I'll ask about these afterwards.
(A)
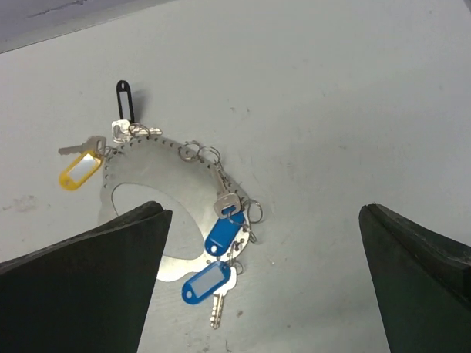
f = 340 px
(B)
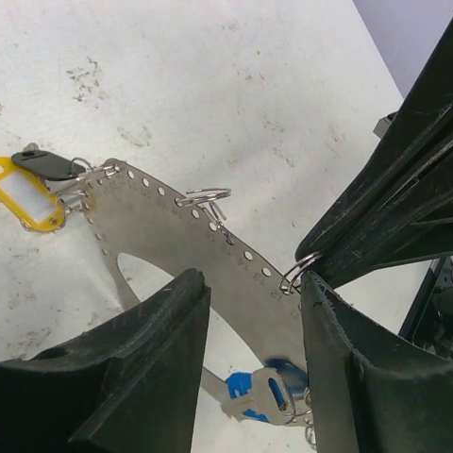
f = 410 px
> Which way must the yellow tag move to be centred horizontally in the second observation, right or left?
right
